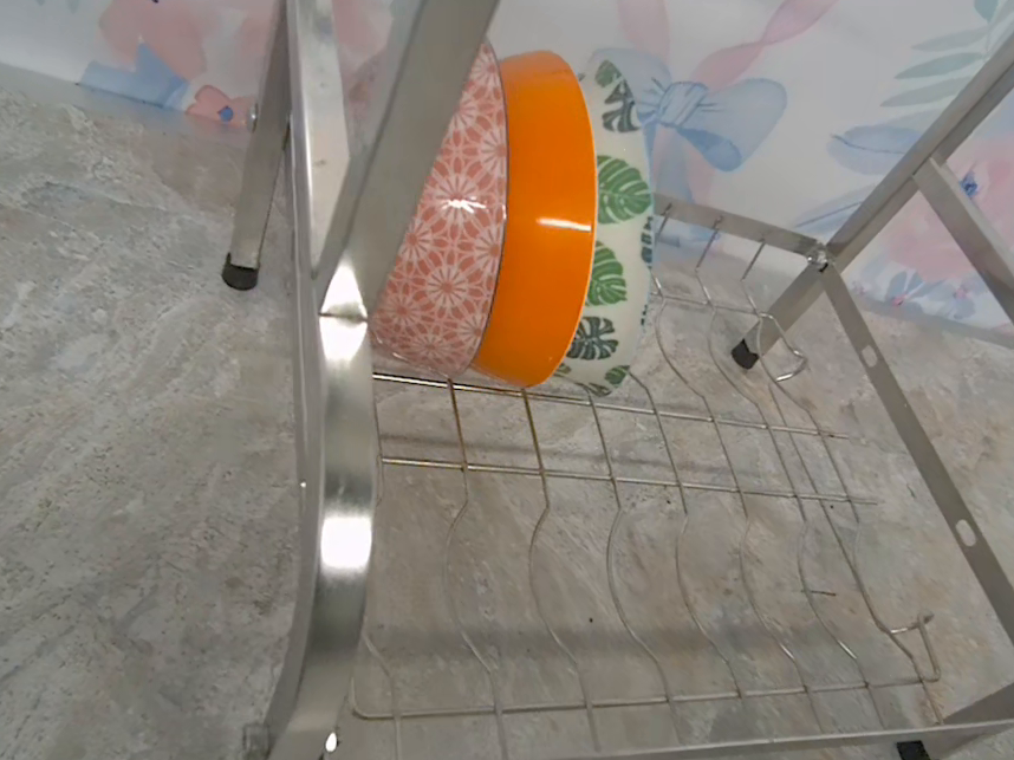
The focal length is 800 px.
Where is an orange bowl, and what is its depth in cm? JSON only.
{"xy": [551, 134], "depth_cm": 25.8}
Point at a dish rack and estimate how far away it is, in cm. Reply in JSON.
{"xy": [637, 597], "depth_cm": 36.4}
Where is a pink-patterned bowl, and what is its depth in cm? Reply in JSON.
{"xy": [433, 311], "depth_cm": 26.3}
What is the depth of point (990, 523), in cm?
51.9
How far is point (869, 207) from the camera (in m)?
0.420
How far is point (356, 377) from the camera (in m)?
0.166
